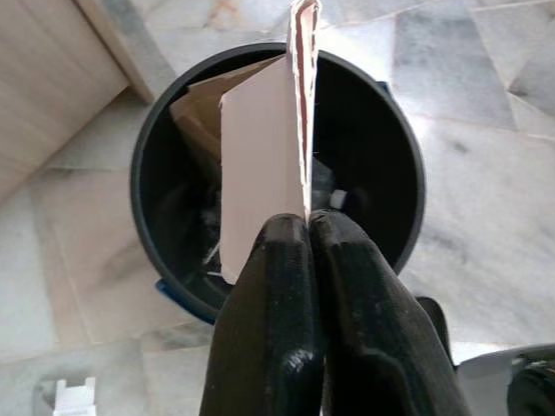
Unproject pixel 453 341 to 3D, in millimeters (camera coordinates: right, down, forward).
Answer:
(281, 214, 653)

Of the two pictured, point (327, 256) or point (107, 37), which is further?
point (107, 37)

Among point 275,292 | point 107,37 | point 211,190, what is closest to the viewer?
point 275,292

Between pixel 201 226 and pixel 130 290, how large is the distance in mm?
161

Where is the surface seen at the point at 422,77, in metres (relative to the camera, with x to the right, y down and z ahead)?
(0.271, -0.245, 0.755)

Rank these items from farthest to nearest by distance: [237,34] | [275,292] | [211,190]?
[237,34]
[211,190]
[275,292]

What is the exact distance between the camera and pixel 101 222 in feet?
2.151

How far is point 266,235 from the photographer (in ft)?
0.254

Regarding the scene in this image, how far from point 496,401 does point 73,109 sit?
0.635 meters

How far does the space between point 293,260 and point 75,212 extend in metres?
0.682

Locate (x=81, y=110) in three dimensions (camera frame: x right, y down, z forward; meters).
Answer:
(-0.307, -0.153, 0.626)

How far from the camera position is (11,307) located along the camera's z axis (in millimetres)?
627

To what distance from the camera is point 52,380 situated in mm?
610

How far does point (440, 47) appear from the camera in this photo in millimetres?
769

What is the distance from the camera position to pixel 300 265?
0.068 metres

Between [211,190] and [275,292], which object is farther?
[211,190]

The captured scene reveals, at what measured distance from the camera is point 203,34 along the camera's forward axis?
743 mm

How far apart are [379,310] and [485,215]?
730 mm

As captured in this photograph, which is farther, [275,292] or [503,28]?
[503,28]

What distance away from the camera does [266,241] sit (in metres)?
0.075

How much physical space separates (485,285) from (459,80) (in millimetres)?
381

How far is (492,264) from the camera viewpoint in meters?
0.684

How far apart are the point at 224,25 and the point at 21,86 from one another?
1.298 ft
